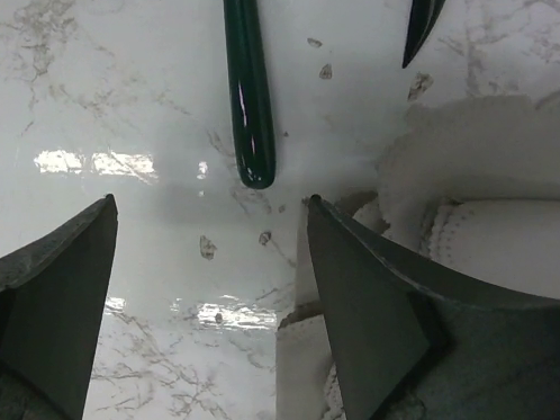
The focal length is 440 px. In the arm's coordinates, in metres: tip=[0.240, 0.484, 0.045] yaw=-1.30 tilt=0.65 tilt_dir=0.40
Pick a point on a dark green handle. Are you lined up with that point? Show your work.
Dark green handle: at (253, 126)
Spot straight below the gripper: (219, 185)
Gap right in the picture ≈ 0.014 m
Gap up in the picture ≈ 0.026 m
Picture right, in the arm's axes = (cos(yaw), sin(yaw)) = (cos(-1.30), sin(-1.30)) = (0.267, -0.964)
Picture up, in the arm's axes = (-sin(yaw), cos(yaw)) = (0.964, 0.267)
Move = gap right * picture right + gap up * picture up = 0.014 * (0.267, -0.964) + 0.026 * (0.964, 0.267) = (0.029, -0.007) m
Goal = tip + move = (0.240, 0.484) + (0.029, -0.007) = (0.269, 0.477) m
Length of the move = sqrt(0.029^2 + (-0.007)^2) = 0.030 m
Lined up (within 0.02 m)? 0.030 >= 0.02, so no
